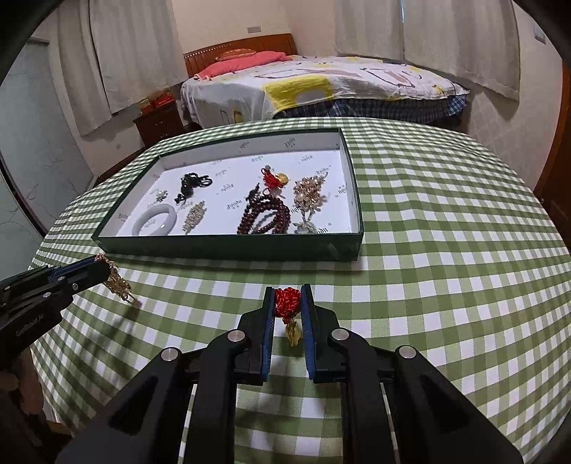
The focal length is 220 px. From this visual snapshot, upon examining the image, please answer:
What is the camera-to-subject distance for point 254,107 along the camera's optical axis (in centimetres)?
53.4

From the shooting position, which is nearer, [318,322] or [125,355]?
[318,322]

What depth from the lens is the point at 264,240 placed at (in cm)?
16.5

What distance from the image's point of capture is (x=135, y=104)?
1.563 meters

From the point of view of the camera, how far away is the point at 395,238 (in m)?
0.187

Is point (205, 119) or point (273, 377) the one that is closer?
point (273, 377)

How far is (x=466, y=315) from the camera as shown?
0.407 feet

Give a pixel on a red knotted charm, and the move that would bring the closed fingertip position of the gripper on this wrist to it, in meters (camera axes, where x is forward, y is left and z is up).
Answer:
(286,302), offset (-0.018, 0.002, 0.003)

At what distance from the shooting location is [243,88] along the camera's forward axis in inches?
21.73

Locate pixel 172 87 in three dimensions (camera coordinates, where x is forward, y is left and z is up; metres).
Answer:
(1.661, 1.223, 1.599)

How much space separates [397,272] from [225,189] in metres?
0.224

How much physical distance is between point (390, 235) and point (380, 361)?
15.0 centimetres

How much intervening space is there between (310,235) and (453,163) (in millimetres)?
298

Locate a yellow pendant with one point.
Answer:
(293, 336)

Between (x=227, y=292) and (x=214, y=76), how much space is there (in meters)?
2.084

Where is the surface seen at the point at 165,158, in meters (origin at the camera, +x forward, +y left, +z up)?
(0.344, 0.230, 0.150)

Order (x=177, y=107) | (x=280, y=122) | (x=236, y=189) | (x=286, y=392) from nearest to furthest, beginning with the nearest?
(x=286, y=392)
(x=236, y=189)
(x=280, y=122)
(x=177, y=107)

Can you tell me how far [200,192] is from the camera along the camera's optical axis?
0.280 meters

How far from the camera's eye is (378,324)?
5.49 inches
